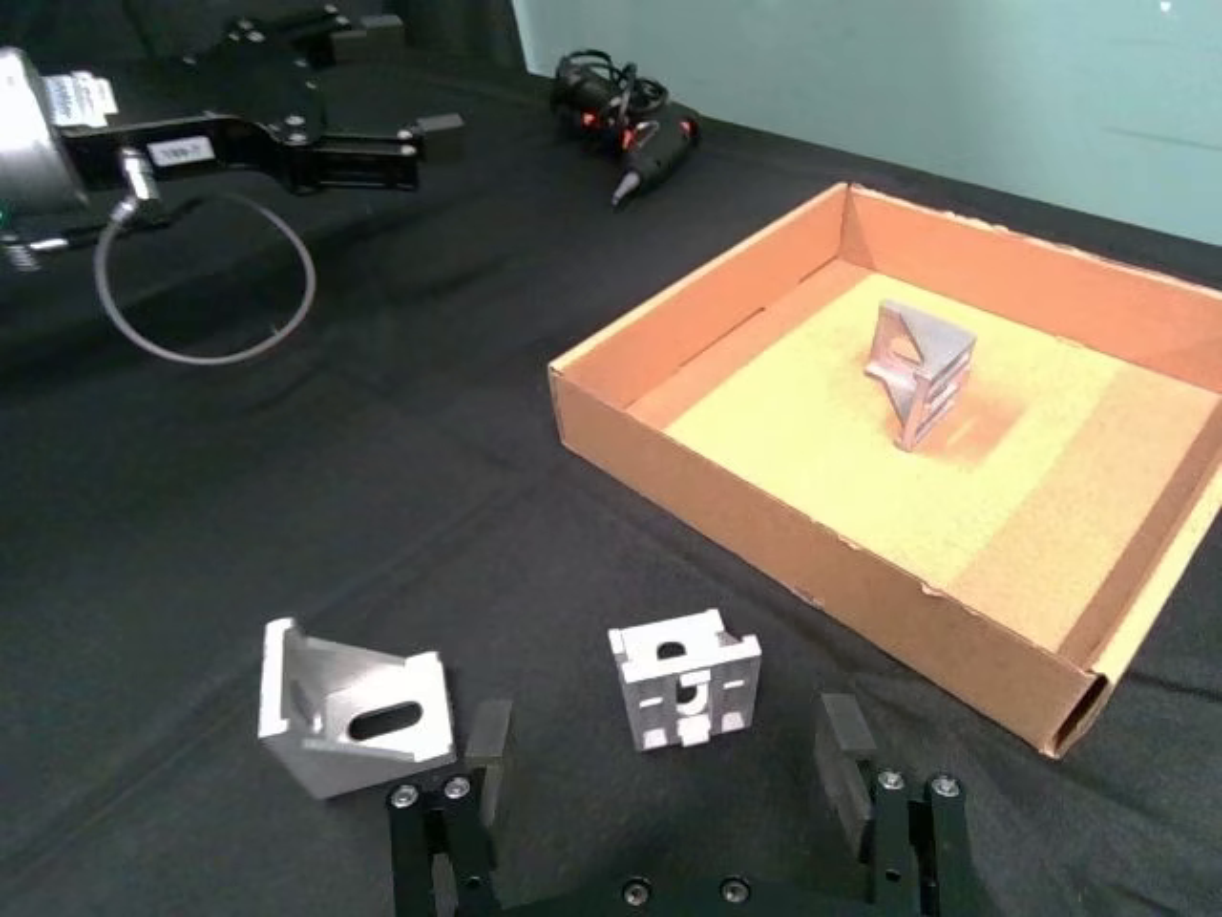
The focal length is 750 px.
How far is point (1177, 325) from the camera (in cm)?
30.3
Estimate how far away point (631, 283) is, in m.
0.396
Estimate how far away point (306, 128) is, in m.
0.294
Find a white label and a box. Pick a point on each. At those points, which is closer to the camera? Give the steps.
White label: pixel (180, 151), depth ≈ 28.9 cm
Box: pixel (1007, 554), depth ≈ 25.2 cm
Depths: 25.2 < 28.9
Closer to the camera: box
